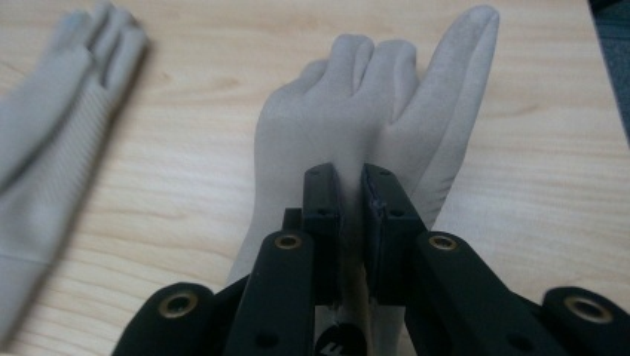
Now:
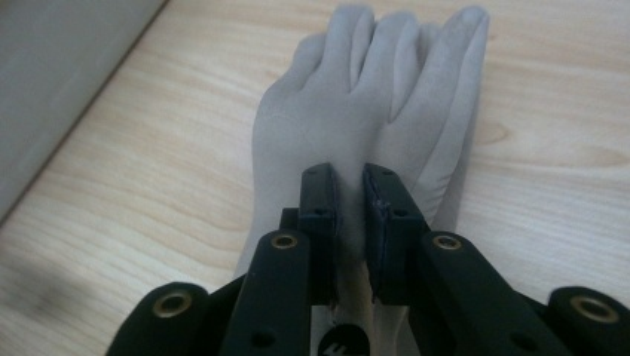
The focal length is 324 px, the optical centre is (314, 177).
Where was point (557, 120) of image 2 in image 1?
[204, 65]
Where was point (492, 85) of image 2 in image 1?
[168, 48]
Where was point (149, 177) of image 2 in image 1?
out of view
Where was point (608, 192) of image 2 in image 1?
[221, 105]
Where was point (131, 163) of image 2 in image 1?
out of view
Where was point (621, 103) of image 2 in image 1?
[246, 48]
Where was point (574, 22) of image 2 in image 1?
[233, 0]
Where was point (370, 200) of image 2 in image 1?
on the gripper
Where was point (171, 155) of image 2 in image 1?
out of view
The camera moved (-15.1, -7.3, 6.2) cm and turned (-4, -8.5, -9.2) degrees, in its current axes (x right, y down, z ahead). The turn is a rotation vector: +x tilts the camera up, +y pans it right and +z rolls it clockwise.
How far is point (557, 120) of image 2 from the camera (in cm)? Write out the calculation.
In image 1: (204, 65)
Lens distortion: small
Without the rotation = (204, 65) rotated by (4, 8.5, 9.2) degrees = (274, 31)
Parallax in x = 274 - 557 = -283 px
Pixels from centre = 274 - 314 = -40 px
Depth = (focal length · move right - pixels from centre · move ahead) / parallax = (324 · (-15.1) - (-40) · 6.2) / (-283) = (-4892.4 - (-248)) / (-283) = -4644.4 / (-283) = 16.4 cm
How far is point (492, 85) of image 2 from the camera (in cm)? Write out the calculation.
In image 1: (168, 48)
Lens distortion: small
Without the rotation = (168, 48) rotated by (4, 8.5, 9.2) degrees = (242, 10)
Parallax in x = 242 - 492 = -250 px
Pixels from centre = 242 - 314 = -72 px
Depth = (focal length · move right - pixels from centre · move ahead) / parallax = (324 · (-15.1) - (-72) · 6.2) / (-250) = (-4892.4 - (-446.4)) / (-250) = -4446 / (-250) = 17.8 cm
